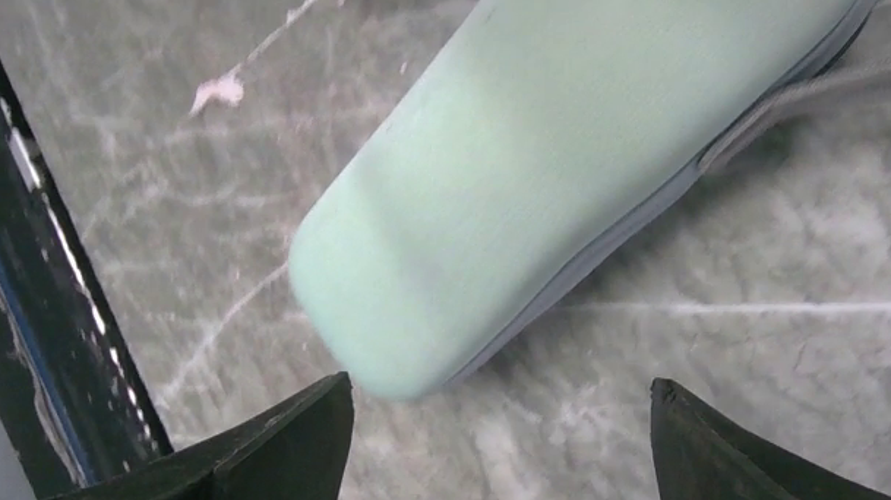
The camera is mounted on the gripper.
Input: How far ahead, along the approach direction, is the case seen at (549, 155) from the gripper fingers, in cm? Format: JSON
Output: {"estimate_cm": 4.6}
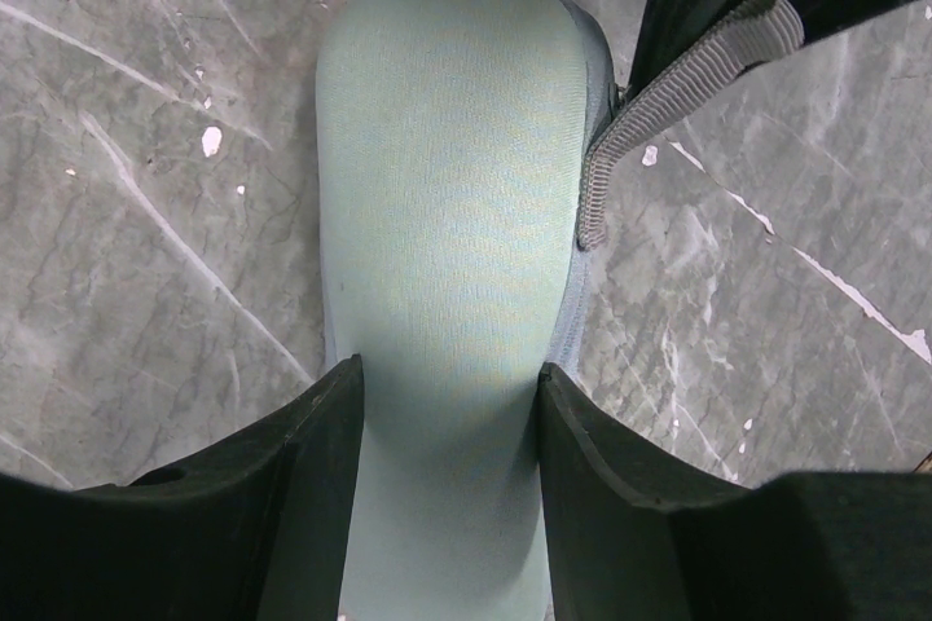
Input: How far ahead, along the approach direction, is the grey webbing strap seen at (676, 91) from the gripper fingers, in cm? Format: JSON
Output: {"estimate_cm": 4.0}
